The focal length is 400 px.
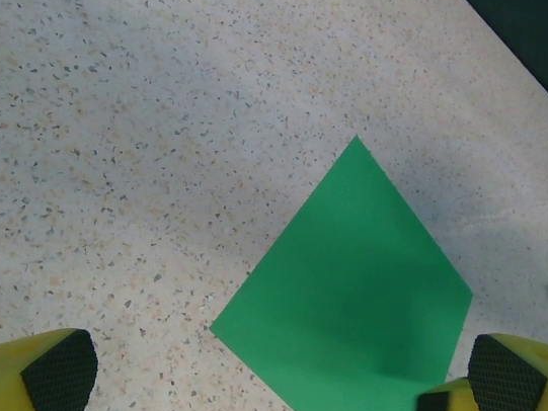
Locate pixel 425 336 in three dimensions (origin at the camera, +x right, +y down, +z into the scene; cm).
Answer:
(12.1, 10.5, 31.2)

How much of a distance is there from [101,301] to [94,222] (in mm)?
38

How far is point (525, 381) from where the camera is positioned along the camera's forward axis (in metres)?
0.07

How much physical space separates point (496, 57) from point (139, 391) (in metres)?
0.56

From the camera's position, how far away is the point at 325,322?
0.26 meters

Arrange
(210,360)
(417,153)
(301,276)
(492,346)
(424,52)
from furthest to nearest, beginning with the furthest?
(424,52) → (417,153) → (301,276) → (210,360) → (492,346)

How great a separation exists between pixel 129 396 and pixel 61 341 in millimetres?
121

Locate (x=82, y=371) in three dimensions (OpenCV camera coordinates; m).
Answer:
(-0.043, 0.037, 0.088)

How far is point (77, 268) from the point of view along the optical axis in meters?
0.18

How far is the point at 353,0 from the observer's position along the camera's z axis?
1.151 ft

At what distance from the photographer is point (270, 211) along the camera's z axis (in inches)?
9.91

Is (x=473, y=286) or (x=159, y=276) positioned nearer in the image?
(x=159, y=276)

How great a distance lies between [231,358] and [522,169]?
443mm

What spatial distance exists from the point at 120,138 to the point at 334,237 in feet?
0.51

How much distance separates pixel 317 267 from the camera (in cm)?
26.4

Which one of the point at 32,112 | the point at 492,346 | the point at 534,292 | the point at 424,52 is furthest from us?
the point at 534,292

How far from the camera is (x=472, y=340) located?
347 millimetres

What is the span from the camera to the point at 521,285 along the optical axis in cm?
42.0

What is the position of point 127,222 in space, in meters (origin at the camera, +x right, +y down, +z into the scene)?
(-0.074, 0.008, 0.199)

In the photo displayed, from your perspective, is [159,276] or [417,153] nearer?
[159,276]

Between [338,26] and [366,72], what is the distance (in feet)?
0.15

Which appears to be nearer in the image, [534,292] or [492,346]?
[492,346]

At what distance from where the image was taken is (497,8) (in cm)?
49.7
